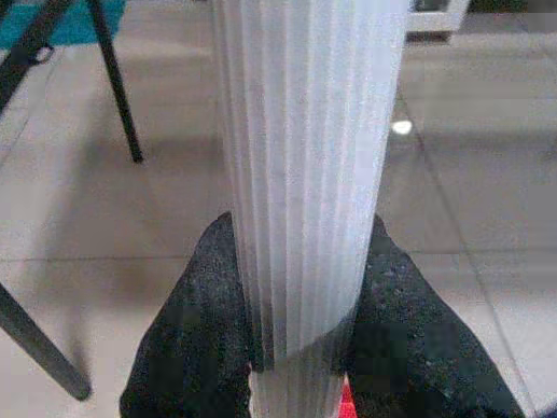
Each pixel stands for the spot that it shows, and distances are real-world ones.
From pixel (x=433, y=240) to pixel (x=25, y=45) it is 82 centimetres.
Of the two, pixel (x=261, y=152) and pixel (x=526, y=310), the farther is pixel (x=526, y=310).
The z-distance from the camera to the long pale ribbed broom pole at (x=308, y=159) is 5 centimetres.
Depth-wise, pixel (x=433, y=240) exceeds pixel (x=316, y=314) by 88 centimetres.
